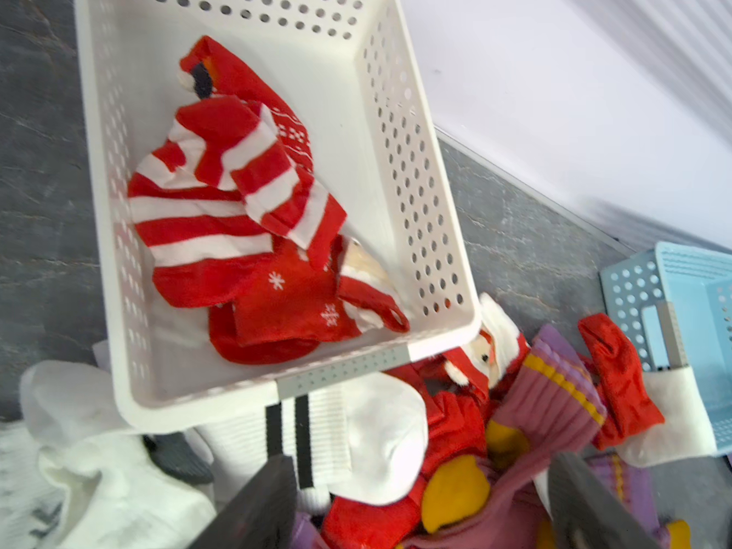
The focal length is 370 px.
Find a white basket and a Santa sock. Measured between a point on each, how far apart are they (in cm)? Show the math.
White basket: pixel (324, 41), depth ≈ 34.4 cm
Santa sock: pixel (635, 414), depth ≈ 36.0 cm
Difference in the image plane ≈ 44.5 cm
Depth difference = 36.0 − 34.4 = 1.6 cm
Distance = √(difference in the image plane² + depth difference²) = √(44.5² + 1.6²) = 44.5 cm
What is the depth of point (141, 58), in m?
0.27
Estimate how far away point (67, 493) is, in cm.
17.8
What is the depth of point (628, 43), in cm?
32.0
